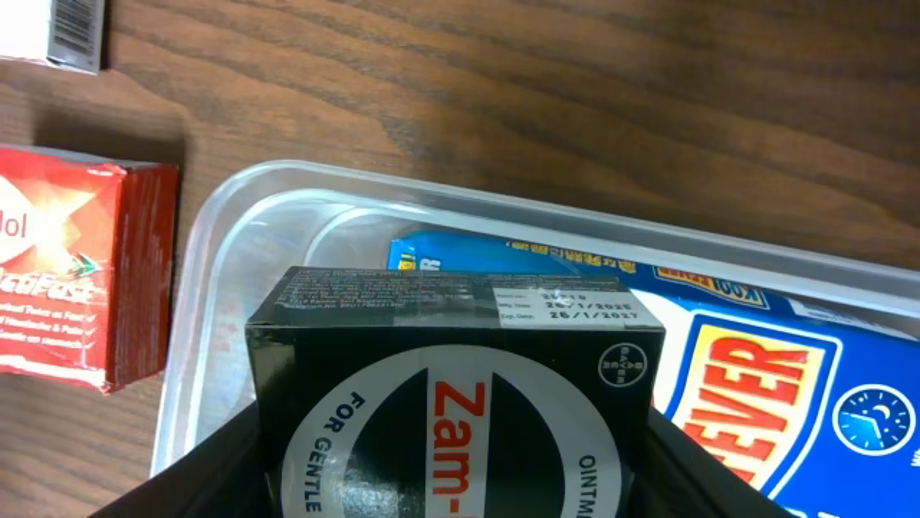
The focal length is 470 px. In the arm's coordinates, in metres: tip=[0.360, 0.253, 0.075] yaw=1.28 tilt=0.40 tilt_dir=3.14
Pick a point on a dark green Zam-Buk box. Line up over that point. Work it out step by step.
Dark green Zam-Buk box: pixel (453, 389)
Where the gripper would land: (454, 428)
Gap right in the image ≈ 0.002 m
Gap up in the image ≈ 0.016 m
Image right, in the arm's axes = (cos(yaw), sin(yaw)) = (cos(1.28), sin(1.28)) = (0.287, 0.958)
Image up, in the arm's axes = (-sin(yaw), cos(yaw)) = (-0.958, 0.287)
Move = gap right × image right + gap up × image up = 0.002 × (0.287, 0.958) + 0.016 × (-0.958, 0.287) = (-0.015, 0.007) m
Target = tip + move = (0.360, 0.253) + (-0.015, 0.007) = (0.345, 0.260) m
Distance to move = √((-0.015)² + 0.007²) = 0.017 m
Already lined up (within 0.02 m)? 0.017 < 0.02, so yes
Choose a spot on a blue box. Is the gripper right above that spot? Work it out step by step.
Blue box: pixel (784, 366)
Where the gripper would land: (454, 428)
Gap right in the image ≈ 0.089 m
Gap up in the image ≈ 0.002 m
Image right, in the arm's axes = (cos(yaw), sin(yaw)) = (cos(1.28), sin(1.28)) = (0.287, 0.958)
Image up, in the arm's axes = (-sin(yaw), cos(yaw)) = (-0.958, 0.287)
Move = gap right × image right + gap up × image up = 0.089 × (0.287, 0.958) + 0.002 × (-0.958, 0.287) = (0.024, 0.086) m
Target = tip + move = (0.360, 0.253) + (0.024, 0.086) = (0.384, 0.339) m
Distance to move = √(0.024² + 0.086²) = 0.089 m
Lined up (within 0.02 m)? 0.089 ≥ 0.02, so no
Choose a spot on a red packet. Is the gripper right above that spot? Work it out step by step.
Red packet: pixel (72, 274)
Where the gripper would land: (454, 428)
Gap right in the image ≈ -0.140 m
Gap up in the image ≈ 0.026 m
Image right, in the arm's axes = (cos(yaw), sin(yaw)) = (cos(1.28), sin(1.28)) = (0.287, 0.958)
Image up, in the arm's axes = (-sin(yaw), cos(yaw)) = (-0.958, 0.287)
Move = gap right × image right + gap up × image up = -0.140 × (0.287, 0.958) + 0.026 × (-0.958, 0.287) = (-0.065, -0.127) m
Target = tip + move = (0.360, 0.253) + (-0.065, -0.127) = (0.295, 0.126) m
Distance to move = √((-0.065)² + (-0.127)²) = 0.143 m
Lined up (within 0.02 m)? 0.143 ≥ 0.02, so no
